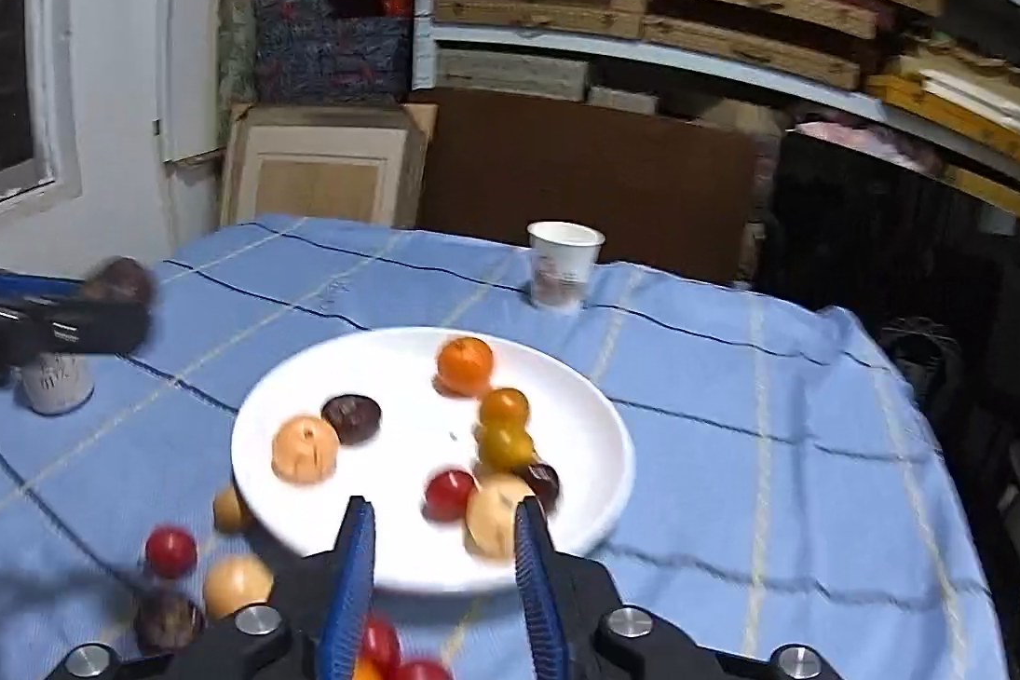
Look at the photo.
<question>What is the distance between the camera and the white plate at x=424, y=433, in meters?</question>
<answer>Its depth is about 0.404 m.</answer>
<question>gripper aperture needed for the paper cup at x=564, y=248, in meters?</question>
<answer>It measures about 0.062 m.</answer>
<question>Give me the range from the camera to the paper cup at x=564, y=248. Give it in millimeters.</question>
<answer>It's roughly 547 mm from the lens.</answer>
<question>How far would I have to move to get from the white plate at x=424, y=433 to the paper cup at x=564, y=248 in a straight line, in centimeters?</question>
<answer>I'd say 25.4 cm.</answer>
